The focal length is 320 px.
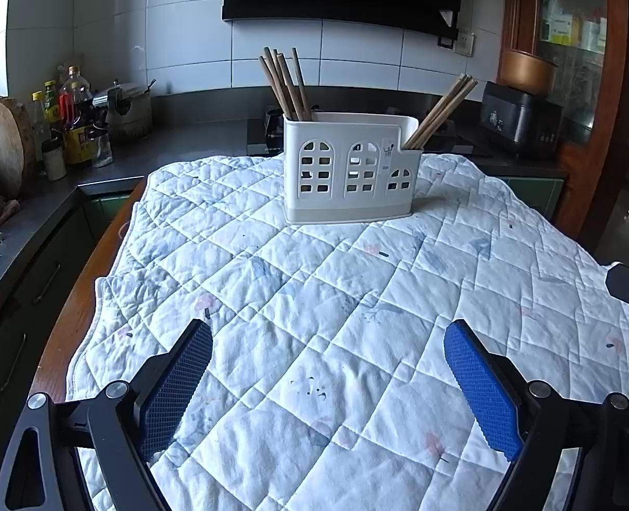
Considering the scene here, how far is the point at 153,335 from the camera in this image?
0.271 meters

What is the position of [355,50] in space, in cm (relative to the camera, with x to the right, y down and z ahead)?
(14.8, -76.1, 100.9)

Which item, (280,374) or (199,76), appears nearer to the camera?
(280,374)

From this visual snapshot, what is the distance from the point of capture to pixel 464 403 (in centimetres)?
21.9

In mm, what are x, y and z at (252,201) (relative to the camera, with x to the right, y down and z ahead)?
(-97, -83, 486)

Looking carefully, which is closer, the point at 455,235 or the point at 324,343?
the point at 324,343

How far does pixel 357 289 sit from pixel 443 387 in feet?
0.449

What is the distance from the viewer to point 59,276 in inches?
20.46

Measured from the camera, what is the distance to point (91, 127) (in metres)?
0.646

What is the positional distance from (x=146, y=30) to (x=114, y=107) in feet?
1.378

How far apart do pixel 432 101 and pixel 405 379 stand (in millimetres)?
1242

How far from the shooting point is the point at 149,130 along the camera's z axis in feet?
2.998

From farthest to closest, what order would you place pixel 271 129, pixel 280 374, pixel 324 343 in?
pixel 271 129 → pixel 324 343 → pixel 280 374

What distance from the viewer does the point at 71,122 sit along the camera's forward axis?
620 millimetres

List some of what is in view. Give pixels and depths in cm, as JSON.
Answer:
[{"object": "utensil holder", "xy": [350, 167], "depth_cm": 39.7}, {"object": "quilted cloth", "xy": [324, 315], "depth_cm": 30.2}]

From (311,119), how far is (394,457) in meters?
0.371

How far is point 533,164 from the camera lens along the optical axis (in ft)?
2.839

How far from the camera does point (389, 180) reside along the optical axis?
16.60 inches
